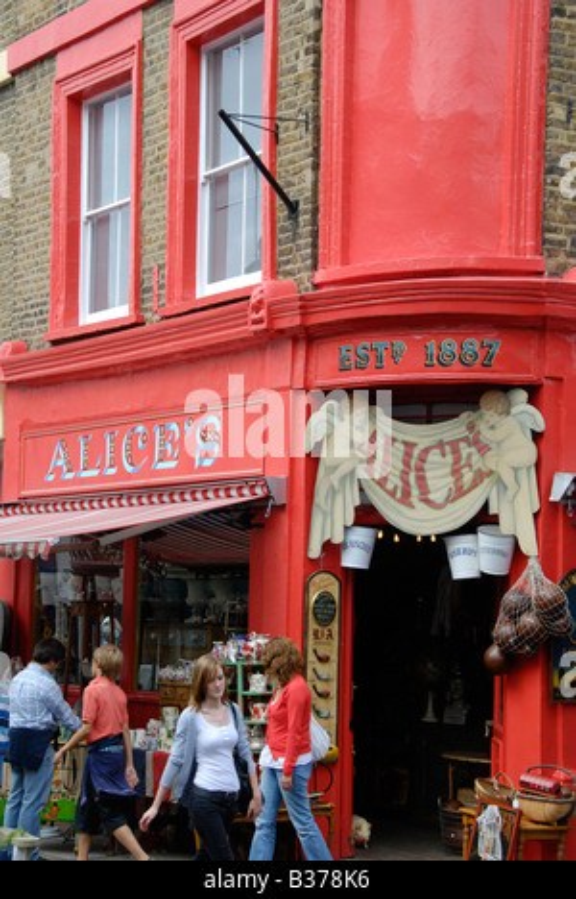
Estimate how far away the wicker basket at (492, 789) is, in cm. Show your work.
Opposite edges: (474, 790), (515, 790)
True span ≈ 30.6 cm
Span in pixels = 515 − 474 = 41 px
Focal length ≈ 1450 px
Distance = focal length × true span ÷ span in pixels = 1450 × 30.6 ÷ 41 = 1082.2 cm
